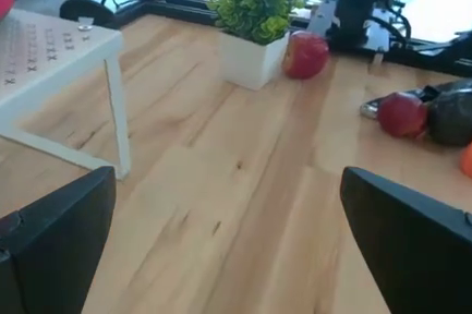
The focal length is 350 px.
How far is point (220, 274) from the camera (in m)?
0.251
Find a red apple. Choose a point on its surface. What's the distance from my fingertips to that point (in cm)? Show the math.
Where the fingertips would meet: pixel (235, 183), depth ≈ 11.0 cm
Red apple: pixel (305, 59), depth ≈ 46.3 cm
Forward = object depth − fingertip depth = 46.3 − 11.0 = 35.3 cm
Right of the fingertips ≈ 12.5 cm
Down from the fingertips ≈ -10.0 cm
Total distance = √(forward² + right² + down²) = √(35.3² + 12.5² + (-10.0)²) = 38.8 cm
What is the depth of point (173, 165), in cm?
34.0
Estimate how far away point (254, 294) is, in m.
0.240
